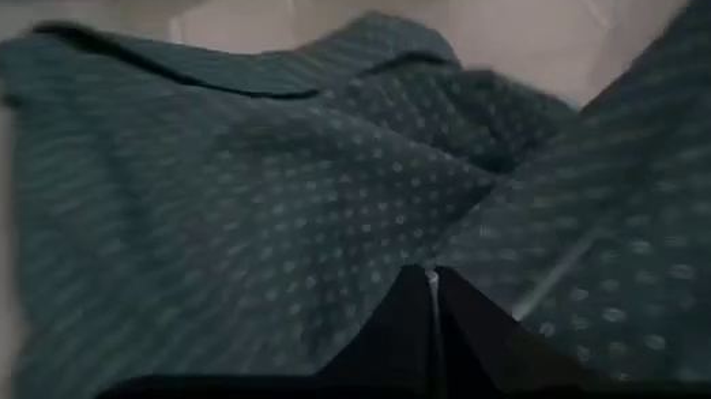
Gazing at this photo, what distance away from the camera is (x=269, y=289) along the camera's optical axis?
19.5 centimetres

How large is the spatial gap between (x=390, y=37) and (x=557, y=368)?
0.227 metres

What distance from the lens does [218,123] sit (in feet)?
0.758

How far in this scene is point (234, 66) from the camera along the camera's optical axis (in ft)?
0.821

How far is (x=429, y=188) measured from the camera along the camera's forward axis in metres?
0.206

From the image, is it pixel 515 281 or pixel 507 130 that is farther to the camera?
pixel 507 130

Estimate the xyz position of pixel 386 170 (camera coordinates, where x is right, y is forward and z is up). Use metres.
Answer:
(0.015, 0.211, 0.013)

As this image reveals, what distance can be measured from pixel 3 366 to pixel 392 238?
0.156 meters

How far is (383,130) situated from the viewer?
22.3cm

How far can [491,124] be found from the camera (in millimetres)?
228

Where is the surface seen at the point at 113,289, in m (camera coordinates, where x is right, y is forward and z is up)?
(-0.102, 0.191, -0.038)

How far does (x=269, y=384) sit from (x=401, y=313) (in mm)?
45

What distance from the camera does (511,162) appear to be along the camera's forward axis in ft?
0.718

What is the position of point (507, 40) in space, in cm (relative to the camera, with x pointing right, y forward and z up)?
(9.3, 26.7, 9.7)

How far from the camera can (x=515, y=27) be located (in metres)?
0.273

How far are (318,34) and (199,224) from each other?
0.134 meters

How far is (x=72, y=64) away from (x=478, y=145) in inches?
8.84

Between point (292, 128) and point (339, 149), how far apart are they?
2.7cm

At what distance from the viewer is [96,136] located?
23.0cm
